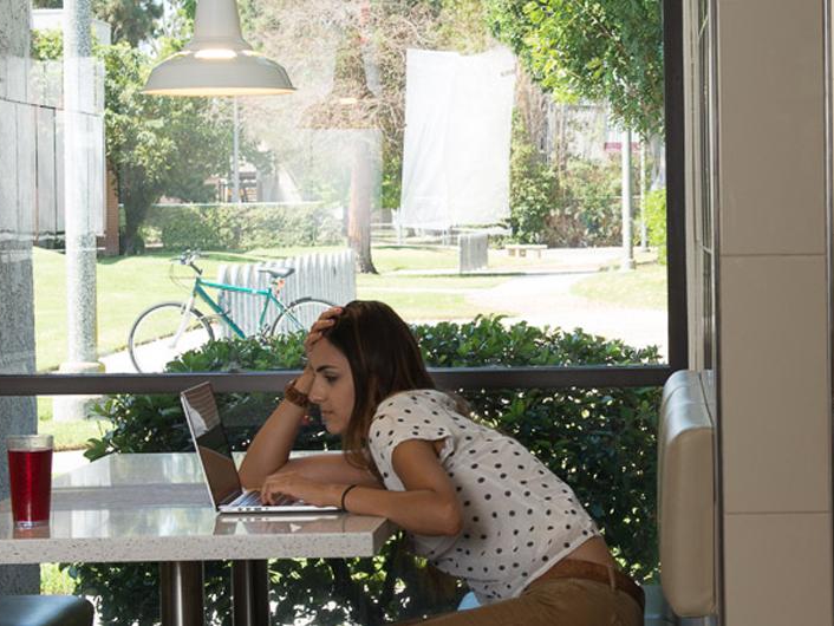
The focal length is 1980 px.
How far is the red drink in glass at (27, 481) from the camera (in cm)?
321.7
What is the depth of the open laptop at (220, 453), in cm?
337.6
